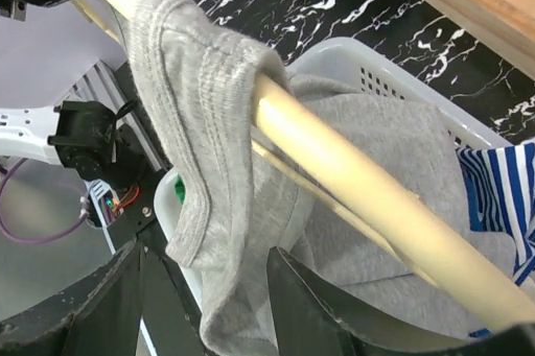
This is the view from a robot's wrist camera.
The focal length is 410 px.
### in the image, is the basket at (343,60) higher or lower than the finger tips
higher

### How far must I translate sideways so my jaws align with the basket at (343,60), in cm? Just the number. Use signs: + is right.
+13.7

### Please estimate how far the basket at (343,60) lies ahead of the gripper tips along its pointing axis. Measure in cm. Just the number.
28.3

